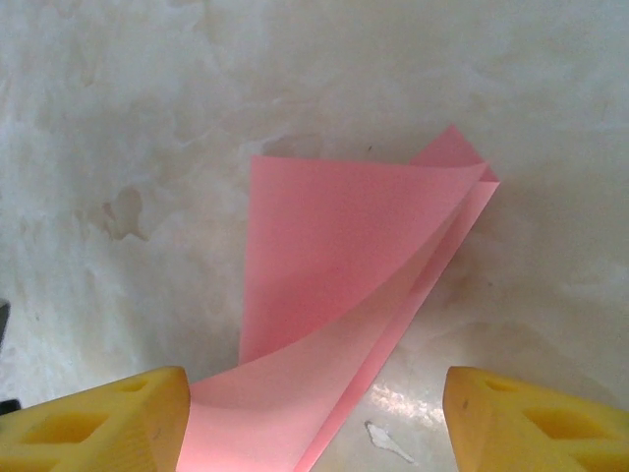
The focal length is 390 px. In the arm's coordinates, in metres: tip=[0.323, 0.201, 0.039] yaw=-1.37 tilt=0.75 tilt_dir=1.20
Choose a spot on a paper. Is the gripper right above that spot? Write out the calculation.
Paper: pixel (352, 241)
Going straight down, the gripper lands at: (375, 352)
Gap right in the picture ≈ -0.008 m
Gap up in the picture ≈ 0.033 m
Picture right, in the arm's axes = (cos(yaw), sin(yaw)) = (cos(-1.37), sin(-1.37)) = (0.199, -0.980)
Picture up, in the arm's axes = (-sin(yaw), cos(yaw)) = (0.980, 0.199)
Move = gap right × picture right + gap up × picture up = -0.008 × (0.199, -0.980) + 0.033 × (0.980, 0.199) = (0.031, 0.014) m
Goal = tip + move = (0.323, 0.201) + (0.031, 0.014) = (0.354, 0.215) m
Length of the move = √(0.031² + 0.014²) = 0.034 m
Lined up (within 0.02 m)? 0.034 ≥ 0.02, so no
